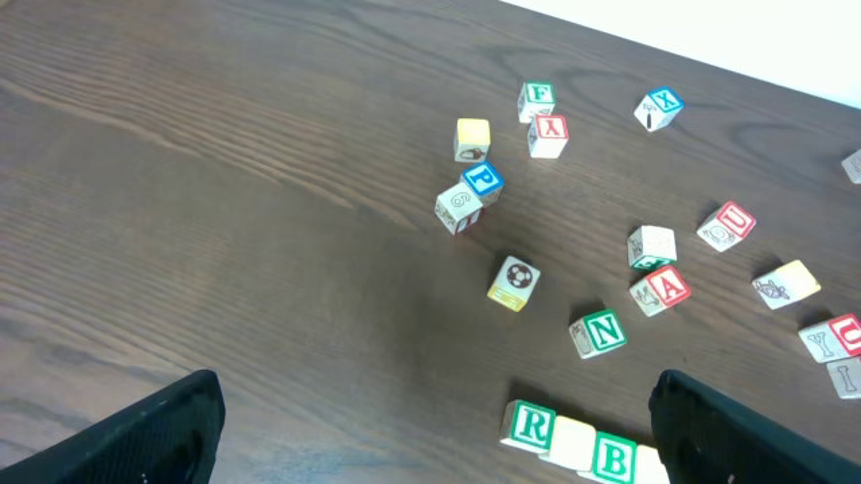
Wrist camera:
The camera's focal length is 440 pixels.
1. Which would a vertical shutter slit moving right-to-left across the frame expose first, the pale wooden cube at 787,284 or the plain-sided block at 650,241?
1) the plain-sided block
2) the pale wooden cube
2
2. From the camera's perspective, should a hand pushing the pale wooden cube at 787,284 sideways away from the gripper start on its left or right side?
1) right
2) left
2
